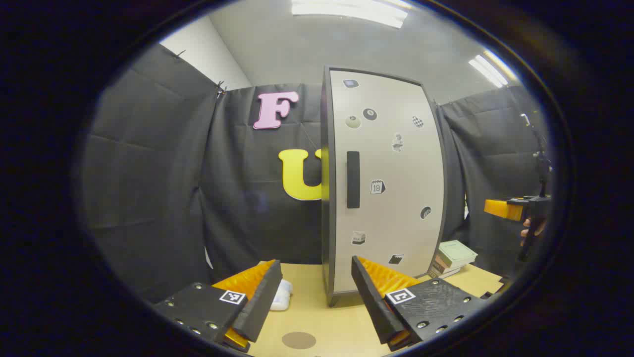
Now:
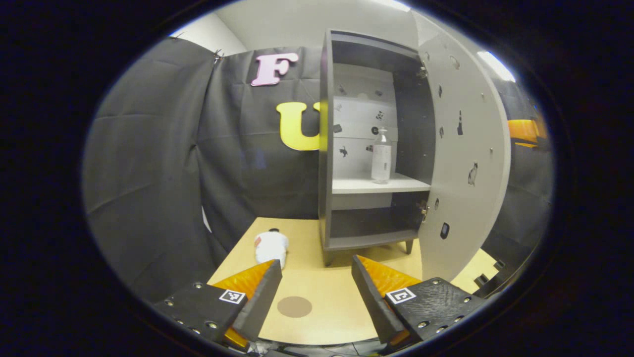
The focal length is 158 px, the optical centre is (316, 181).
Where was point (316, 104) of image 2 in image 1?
[317, 151]
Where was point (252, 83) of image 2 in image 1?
[254, 126]
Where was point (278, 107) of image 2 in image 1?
[280, 154]
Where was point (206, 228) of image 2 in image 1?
[208, 265]
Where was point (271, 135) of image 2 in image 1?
[273, 183]
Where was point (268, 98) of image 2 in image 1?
[270, 143]
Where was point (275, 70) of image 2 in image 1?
[276, 112]
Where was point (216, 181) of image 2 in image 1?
[219, 224]
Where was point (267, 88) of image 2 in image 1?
[269, 131]
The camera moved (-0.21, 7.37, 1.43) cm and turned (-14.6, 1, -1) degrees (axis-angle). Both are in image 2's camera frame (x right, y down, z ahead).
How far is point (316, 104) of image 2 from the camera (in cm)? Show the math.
In image 1: (317, 151)
Lens distortion: too large to triangulate
Depth by eye ≈ 77.8 cm
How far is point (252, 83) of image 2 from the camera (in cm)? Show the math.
In image 1: (254, 126)
Lens distortion: too large to triangulate
Depth by eye ≈ 72.8 cm
